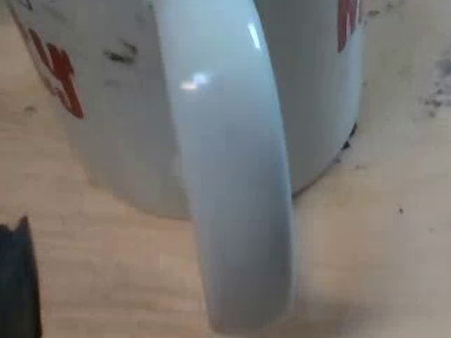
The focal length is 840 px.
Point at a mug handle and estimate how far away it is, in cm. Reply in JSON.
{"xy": [227, 117], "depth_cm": 12.9}
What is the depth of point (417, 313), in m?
0.185
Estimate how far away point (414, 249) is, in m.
0.195
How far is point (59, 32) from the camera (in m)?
0.163
